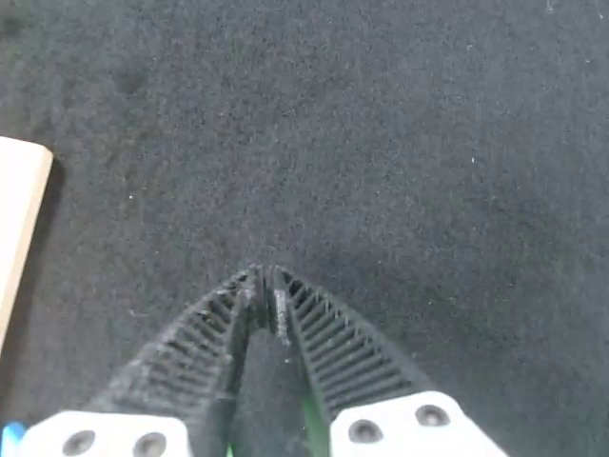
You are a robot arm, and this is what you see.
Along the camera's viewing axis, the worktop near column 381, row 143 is 6.8 inches out.
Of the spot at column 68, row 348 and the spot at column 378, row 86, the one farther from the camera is the spot at column 378, row 86.
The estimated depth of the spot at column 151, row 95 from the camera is 6.3 inches.
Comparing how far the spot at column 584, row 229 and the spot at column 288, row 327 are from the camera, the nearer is the spot at column 288, row 327.
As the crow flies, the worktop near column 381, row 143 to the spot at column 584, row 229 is 3.7 inches.
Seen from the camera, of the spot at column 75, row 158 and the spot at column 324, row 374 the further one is the spot at column 75, row 158.
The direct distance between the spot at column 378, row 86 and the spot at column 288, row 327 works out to 4.3 inches.
